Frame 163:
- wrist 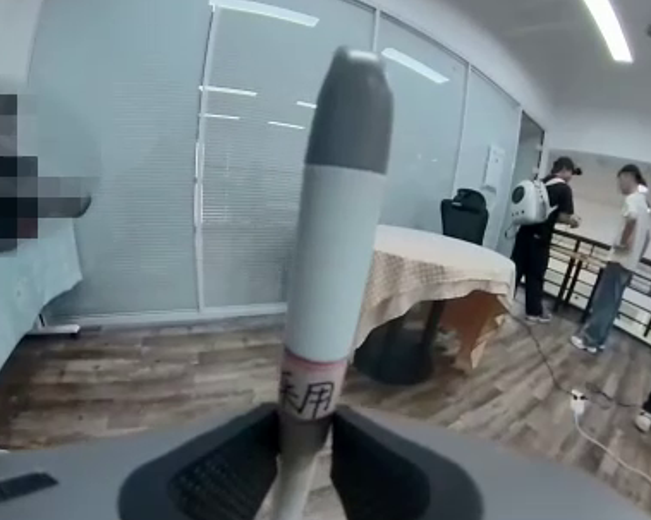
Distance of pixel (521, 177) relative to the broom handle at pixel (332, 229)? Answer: About 411 cm apart.
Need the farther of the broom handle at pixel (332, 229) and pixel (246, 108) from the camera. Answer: That's pixel (246, 108).
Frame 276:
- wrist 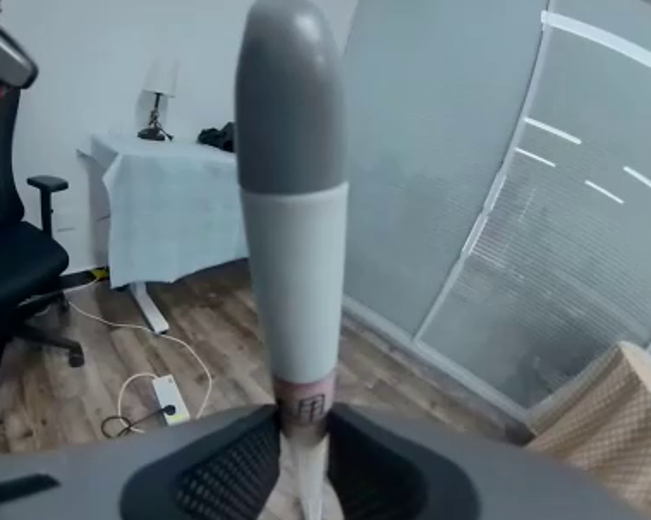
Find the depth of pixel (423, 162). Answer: I'd estimate 128 cm.
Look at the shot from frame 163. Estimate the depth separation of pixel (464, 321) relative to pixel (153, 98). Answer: Around 32 cm deeper.
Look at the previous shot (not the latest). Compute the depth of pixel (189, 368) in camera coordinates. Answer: 116 cm or so.
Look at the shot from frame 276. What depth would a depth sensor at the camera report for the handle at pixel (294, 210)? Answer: Around 7 cm.
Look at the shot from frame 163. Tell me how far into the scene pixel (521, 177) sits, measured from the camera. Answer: It's 301 cm away.
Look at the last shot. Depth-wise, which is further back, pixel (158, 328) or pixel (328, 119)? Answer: It's pixel (158, 328).
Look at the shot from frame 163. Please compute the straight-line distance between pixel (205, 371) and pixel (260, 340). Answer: Estimated: 41 cm.
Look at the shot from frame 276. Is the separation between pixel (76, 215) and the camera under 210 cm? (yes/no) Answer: yes
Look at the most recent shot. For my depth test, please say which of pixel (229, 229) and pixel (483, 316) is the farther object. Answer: That would be pixel (483, 316).
